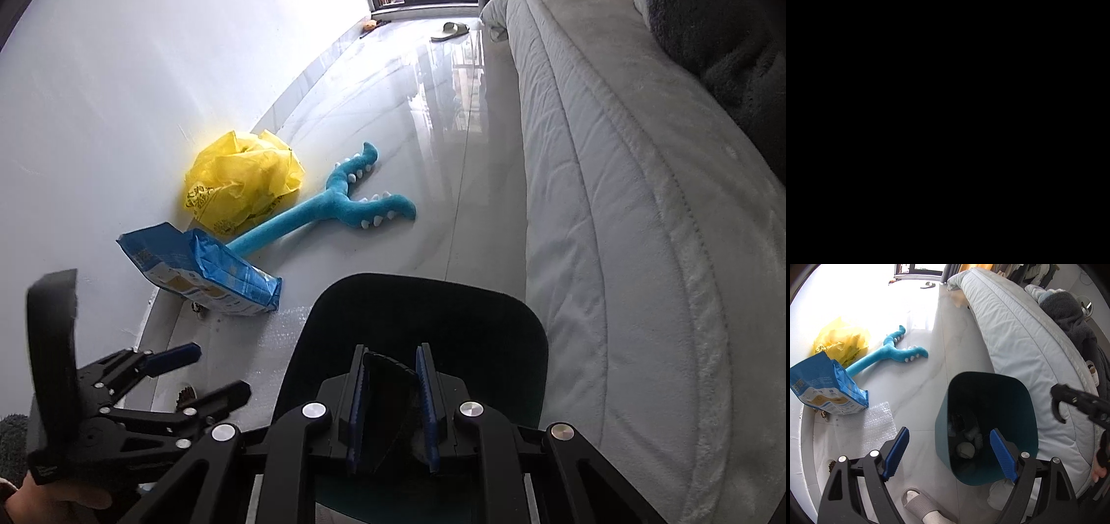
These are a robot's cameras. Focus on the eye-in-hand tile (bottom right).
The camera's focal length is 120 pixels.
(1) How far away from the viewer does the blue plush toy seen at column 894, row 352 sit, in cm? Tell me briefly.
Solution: Estimated at 50 cm.
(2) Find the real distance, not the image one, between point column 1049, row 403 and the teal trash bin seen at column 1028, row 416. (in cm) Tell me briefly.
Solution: Just about 7 cm.
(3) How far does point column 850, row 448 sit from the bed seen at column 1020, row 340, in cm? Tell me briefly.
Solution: 71 cm or so.
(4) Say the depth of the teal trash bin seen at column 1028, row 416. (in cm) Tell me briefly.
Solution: The depth is 27 cm.
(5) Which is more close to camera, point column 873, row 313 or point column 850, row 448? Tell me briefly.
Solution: Point column 850, row 448 is nearer the lens.
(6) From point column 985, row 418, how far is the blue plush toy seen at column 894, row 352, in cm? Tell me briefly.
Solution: 49 cm or so.
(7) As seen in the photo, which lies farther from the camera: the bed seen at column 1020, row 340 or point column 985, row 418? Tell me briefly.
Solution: That would be point column 985, row 418.
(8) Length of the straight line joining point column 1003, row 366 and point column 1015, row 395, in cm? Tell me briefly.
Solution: Around 11 cm.
